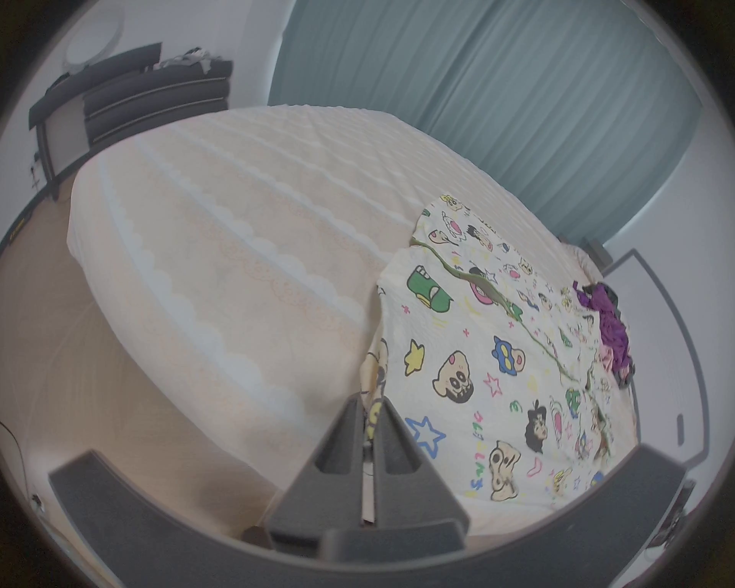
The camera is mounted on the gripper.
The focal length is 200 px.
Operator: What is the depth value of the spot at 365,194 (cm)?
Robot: 25.0 cm
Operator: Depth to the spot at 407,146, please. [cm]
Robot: 54.0 cm
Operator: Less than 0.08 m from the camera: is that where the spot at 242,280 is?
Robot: No
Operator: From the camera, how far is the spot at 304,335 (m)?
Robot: 0.122 m
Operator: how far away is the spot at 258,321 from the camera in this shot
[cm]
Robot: 11.6 cm
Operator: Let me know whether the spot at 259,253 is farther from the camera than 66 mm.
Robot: Yes
